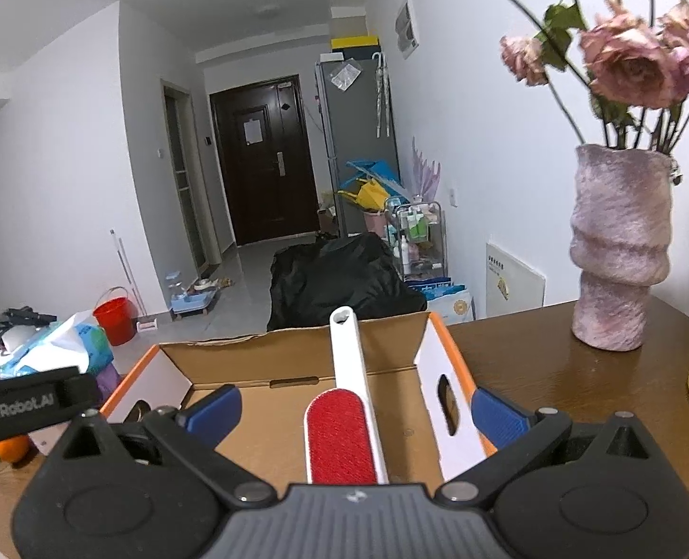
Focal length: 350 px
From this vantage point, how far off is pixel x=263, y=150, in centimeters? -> The camera is 419.1 cm from pixel x=263, y=150.
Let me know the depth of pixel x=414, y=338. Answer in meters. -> Depth: 0.369 m.
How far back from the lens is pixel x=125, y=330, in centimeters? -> The depth is 231.7 cm.
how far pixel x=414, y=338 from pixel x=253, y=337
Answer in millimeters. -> roughly 175 mm
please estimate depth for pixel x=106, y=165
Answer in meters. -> The camera is 2.078 m from pixel x=106, y=165.
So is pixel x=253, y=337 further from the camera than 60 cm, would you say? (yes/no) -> no
